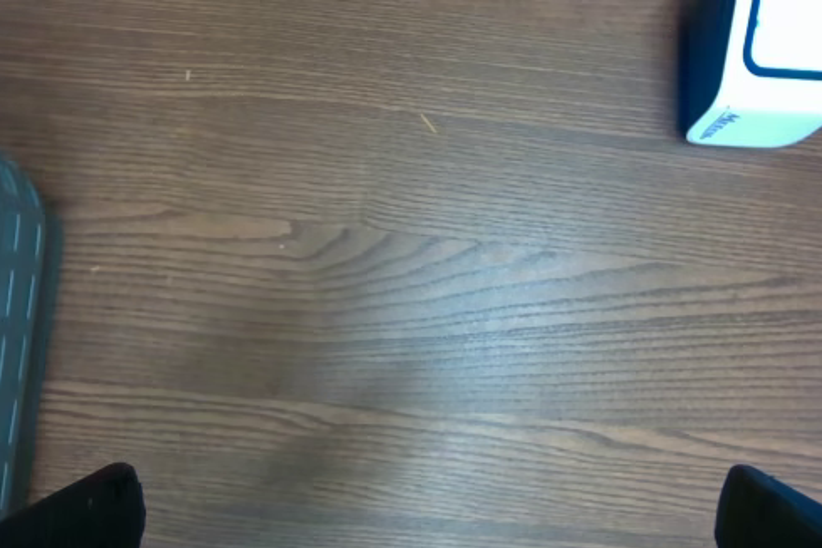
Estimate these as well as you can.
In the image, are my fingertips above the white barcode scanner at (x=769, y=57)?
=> No.
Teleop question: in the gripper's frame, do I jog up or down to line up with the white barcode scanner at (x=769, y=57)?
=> The gripper should go up.
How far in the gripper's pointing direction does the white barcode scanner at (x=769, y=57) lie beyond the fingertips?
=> About 310 millimeters along the axis.
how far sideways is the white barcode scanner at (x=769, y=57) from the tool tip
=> 221 millimeters to the right or so.
